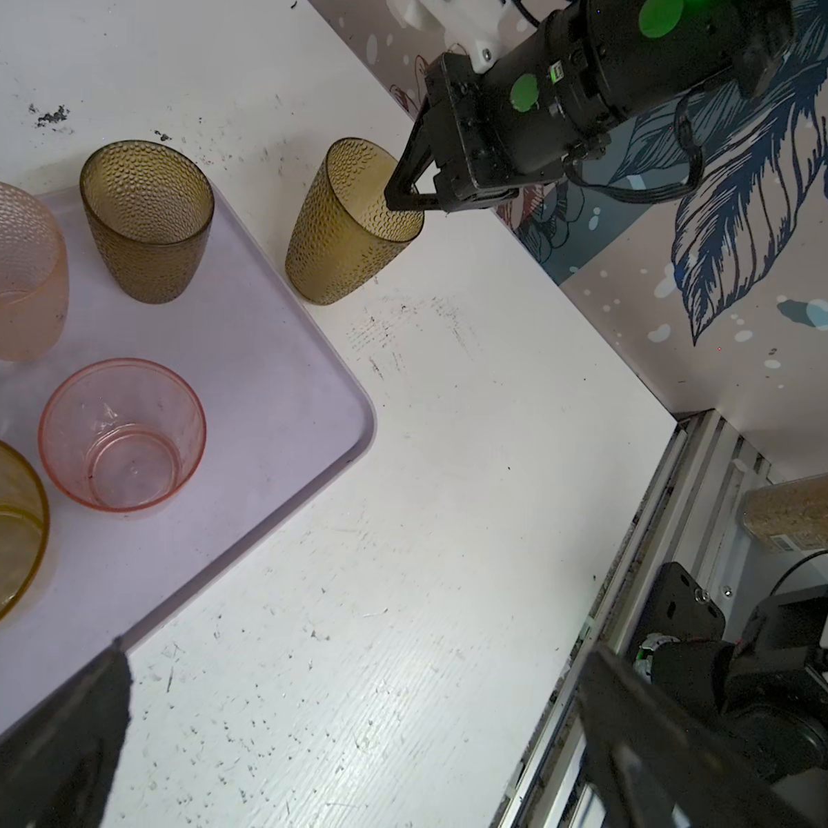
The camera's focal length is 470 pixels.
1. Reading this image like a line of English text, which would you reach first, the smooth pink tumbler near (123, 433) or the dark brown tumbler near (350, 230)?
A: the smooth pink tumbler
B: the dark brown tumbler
A
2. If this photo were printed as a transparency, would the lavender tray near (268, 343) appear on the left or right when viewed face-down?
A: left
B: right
B
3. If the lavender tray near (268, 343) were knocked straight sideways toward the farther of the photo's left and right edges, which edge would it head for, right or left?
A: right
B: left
A
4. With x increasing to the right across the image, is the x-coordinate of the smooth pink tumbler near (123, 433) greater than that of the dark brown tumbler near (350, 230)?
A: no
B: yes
A
